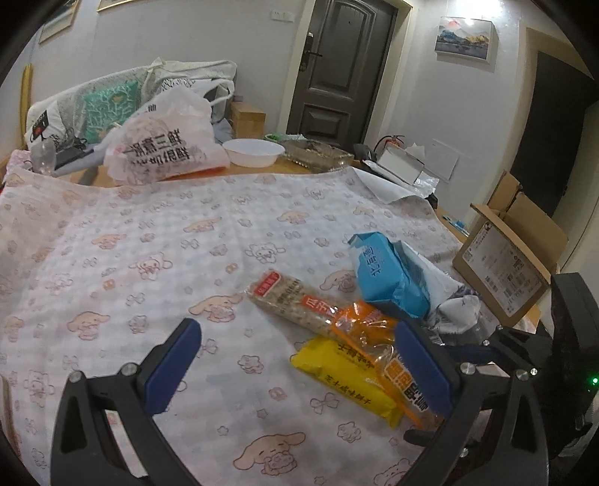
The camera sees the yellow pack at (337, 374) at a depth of 14.7 cm.
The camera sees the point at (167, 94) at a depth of 25.8 cm.
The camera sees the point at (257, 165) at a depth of 45.8 cm.
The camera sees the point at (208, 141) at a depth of 36.0 cm.
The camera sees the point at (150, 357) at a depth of 7.0 cm.
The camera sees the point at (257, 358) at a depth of 16.1 cm.
